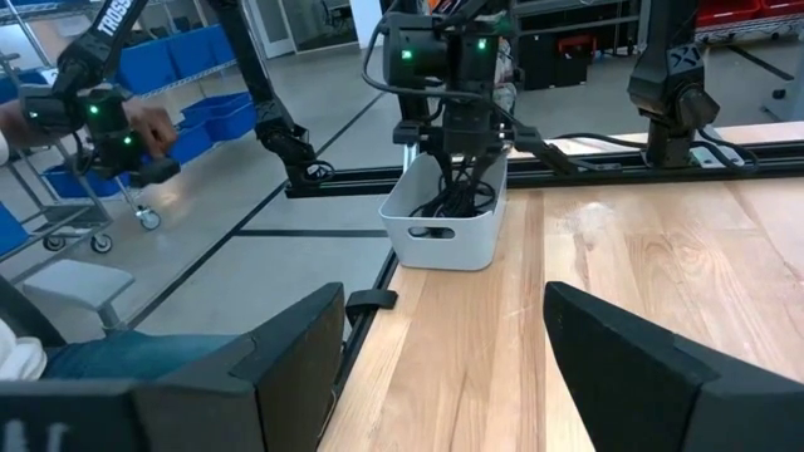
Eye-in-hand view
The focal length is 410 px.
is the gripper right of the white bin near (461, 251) No
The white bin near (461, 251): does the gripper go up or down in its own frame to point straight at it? Down
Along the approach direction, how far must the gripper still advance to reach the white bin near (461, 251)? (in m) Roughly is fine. 0.34 m
